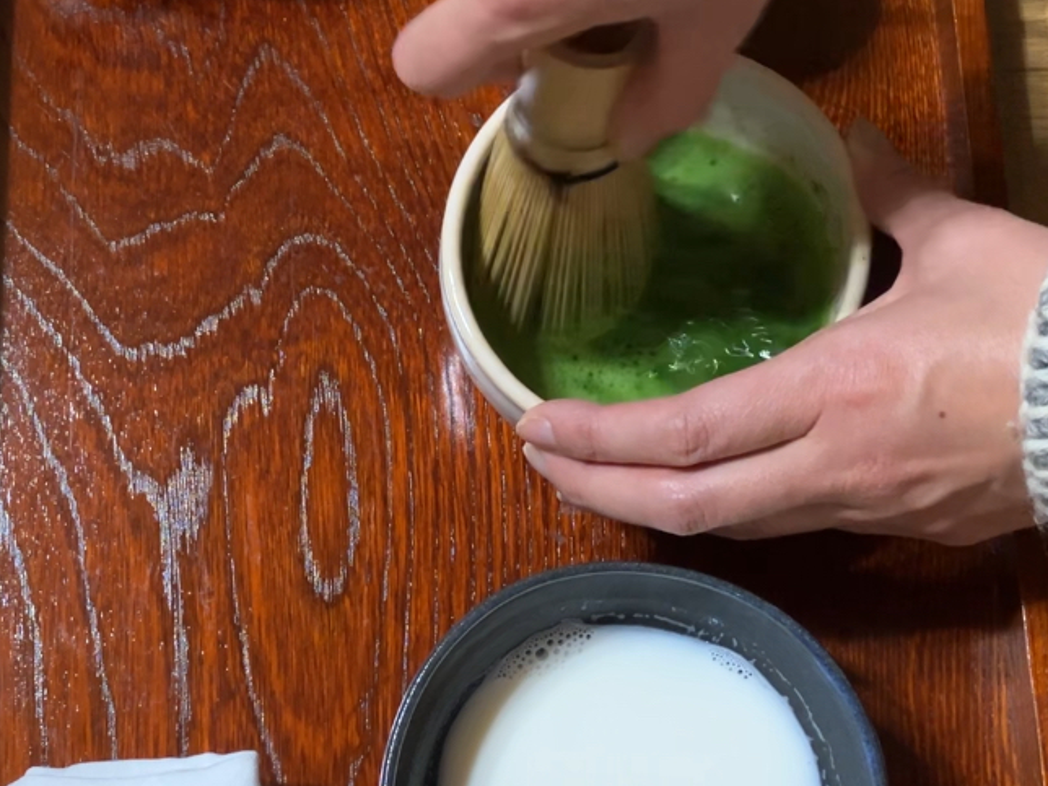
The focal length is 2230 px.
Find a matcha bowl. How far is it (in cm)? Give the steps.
Pixel: (726, 119)
Edges: (443, 298), (843, 150)
Apparent size = sqrt((843 - 443)**2 + (298 - 150)**2) = 427 px
Physical size ~ 11.3 cm
Depth = focal length * physical size / apparent size = 2230 * 11.3 / 427 = 59.0 cm
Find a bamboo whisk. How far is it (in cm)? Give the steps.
Pixel: (568, 189)
Edges: (557, 331), (585, 31)
Apparent size = sqrt((585 - 557)**2 + (331 - 31)**2) = 301 px
Physical size ~ 7.9 cm
Depth = focal length * physical size / apparent size = 2230 * 7.9 / 301 = 58.5 cm
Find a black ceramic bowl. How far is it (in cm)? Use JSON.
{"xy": [681, 617], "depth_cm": 57.4}
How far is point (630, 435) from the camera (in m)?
0.559
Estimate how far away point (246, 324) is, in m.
0.638
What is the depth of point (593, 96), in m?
0.537
